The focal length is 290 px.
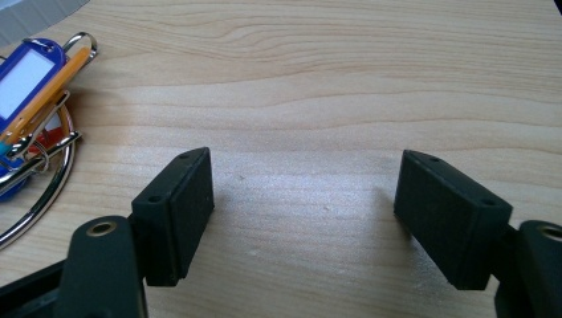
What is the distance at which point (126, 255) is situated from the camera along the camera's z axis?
52 millimetres

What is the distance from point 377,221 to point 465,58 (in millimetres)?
102

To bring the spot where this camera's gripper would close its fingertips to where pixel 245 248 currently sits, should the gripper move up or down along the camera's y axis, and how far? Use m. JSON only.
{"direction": "down", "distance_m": 0.024}

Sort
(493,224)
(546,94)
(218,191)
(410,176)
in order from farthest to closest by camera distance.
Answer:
1. (546,94)
2. (218,191)
3. (410,176)
4. (493,224)

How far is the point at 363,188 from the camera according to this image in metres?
0.110

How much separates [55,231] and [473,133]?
16.8 centimetres

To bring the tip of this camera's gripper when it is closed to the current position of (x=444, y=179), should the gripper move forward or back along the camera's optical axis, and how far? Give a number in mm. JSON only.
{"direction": "back", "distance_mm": 41}

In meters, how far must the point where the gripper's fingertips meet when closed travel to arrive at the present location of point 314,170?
0.005

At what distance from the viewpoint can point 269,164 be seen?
11.4 centimetres

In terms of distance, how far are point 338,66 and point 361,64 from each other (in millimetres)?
11

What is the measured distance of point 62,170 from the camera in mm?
109

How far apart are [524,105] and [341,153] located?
0.090m

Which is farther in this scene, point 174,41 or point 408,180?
point 174,41

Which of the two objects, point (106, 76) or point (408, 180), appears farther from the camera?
point (106, 76)

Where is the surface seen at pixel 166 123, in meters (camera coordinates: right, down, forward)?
(-0.049, -0.015, 0.123)

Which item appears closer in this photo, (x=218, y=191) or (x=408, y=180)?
(x=408, y=180)

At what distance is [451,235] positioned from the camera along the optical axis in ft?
0.224

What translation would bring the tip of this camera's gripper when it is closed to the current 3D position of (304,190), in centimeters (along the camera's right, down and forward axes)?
(0.0, 0.5, -0.3)

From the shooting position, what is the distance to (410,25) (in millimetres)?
156

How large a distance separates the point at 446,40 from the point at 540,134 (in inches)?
2.51

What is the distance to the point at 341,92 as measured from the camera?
13.3 centimetres

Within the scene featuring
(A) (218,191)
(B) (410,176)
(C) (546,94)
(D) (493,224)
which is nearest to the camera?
(D) (493,224)

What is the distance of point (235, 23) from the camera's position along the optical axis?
15.5 centimetres

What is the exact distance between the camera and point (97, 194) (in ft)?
0.353

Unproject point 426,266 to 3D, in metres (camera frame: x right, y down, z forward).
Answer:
(0.049, 0.036, 0.096)

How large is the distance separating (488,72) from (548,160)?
1.96 inches

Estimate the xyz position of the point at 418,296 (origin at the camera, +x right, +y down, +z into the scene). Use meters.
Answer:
(0.044, 0.044, 0.092)
